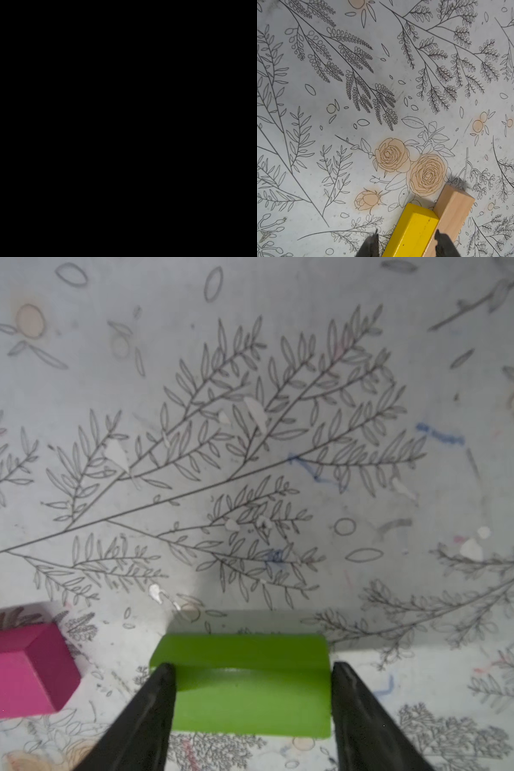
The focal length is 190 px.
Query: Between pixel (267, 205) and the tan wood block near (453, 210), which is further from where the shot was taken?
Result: The tan wood block near (453, 210).
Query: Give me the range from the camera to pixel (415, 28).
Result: 14.1 centimetres.
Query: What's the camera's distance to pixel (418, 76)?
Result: 14.9 centimetres.
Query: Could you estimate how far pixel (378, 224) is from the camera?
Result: 16.5 centimetres.
